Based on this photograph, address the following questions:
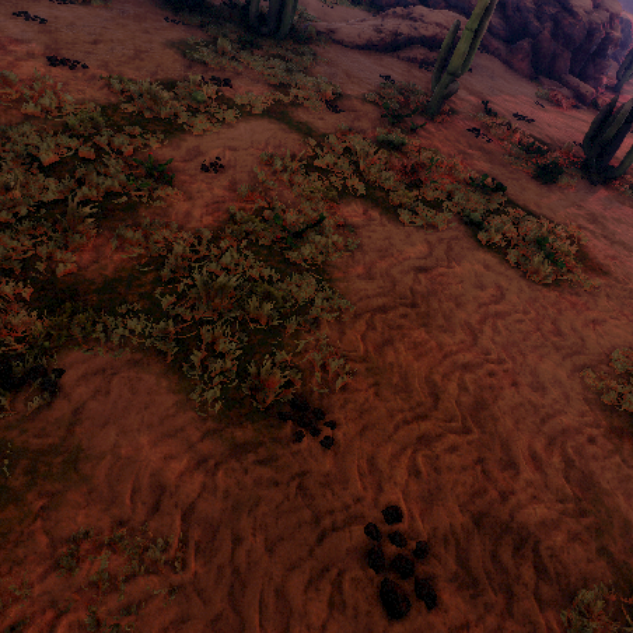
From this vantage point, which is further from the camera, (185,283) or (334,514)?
(185,283)

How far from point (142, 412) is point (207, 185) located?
4.21 m

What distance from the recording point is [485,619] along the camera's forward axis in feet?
12.5

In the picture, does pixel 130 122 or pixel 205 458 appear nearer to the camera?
pixel 205 458

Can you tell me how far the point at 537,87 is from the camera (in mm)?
18859

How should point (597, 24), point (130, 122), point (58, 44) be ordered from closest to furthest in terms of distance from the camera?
point (130, 122) → point (58, 44) → point (597, 24)

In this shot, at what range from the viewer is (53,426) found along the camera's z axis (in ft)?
13.8

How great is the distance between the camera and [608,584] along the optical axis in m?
4.19

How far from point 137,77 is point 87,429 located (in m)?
7.22

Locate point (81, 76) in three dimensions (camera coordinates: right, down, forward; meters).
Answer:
(-4.38, -4.56, 8.57)

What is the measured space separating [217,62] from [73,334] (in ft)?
29.8

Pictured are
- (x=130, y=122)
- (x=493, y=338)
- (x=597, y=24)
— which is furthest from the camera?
(x=597, y=24)

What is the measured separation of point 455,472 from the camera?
4685mm

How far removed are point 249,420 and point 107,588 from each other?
65.0 inches

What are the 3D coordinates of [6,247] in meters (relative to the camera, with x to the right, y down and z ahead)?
(-3.54, -0.83, 5.50)

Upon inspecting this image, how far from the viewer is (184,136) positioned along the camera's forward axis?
8084 millimetres

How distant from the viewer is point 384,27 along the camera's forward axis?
16.4m

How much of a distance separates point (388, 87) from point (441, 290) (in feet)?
29.9

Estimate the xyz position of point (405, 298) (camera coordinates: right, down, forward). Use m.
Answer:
(1.32, -0.27, 6.46)

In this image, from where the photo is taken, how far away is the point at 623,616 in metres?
4.03

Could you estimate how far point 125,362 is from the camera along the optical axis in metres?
4.81

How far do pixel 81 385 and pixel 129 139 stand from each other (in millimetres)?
4744

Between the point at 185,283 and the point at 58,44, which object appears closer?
the point at 185,283
